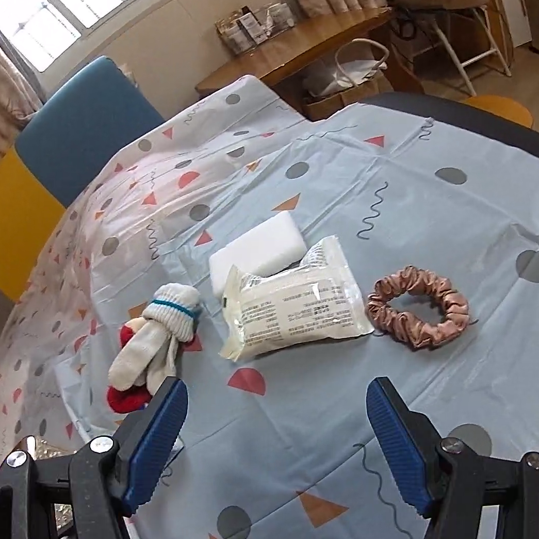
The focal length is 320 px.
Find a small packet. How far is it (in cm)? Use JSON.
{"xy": [313, 300], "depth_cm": 22.5}
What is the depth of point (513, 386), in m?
0.148
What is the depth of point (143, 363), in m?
0.269
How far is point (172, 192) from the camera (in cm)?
44.0
